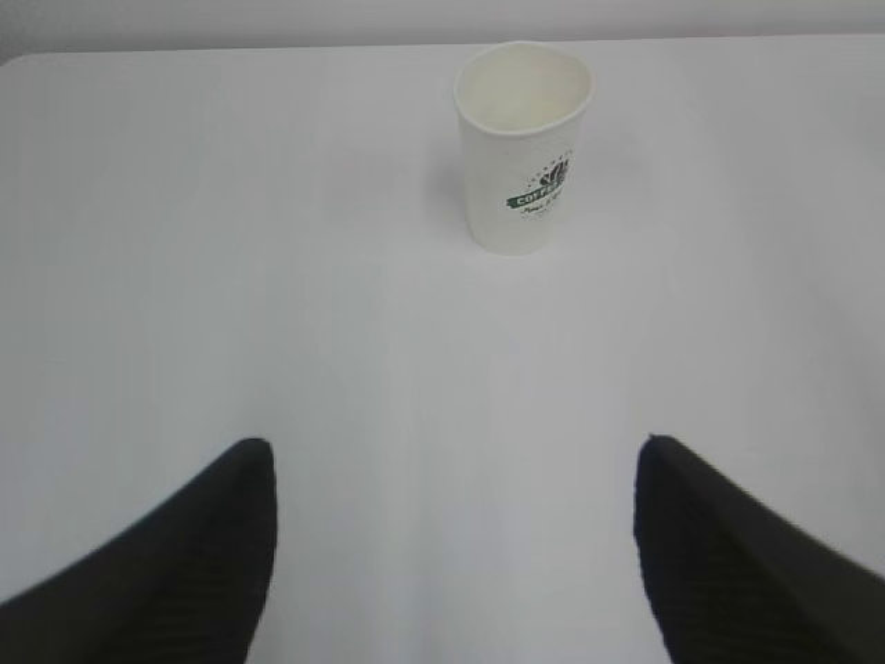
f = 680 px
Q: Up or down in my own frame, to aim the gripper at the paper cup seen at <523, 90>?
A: You'd move up.
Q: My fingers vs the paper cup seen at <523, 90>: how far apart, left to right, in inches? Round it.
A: 2in right, more or less.
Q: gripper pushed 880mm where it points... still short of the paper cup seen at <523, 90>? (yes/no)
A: No.
